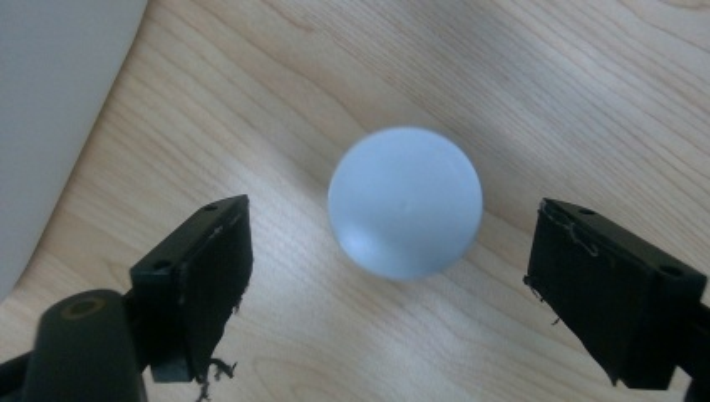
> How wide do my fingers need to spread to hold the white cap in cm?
4.0
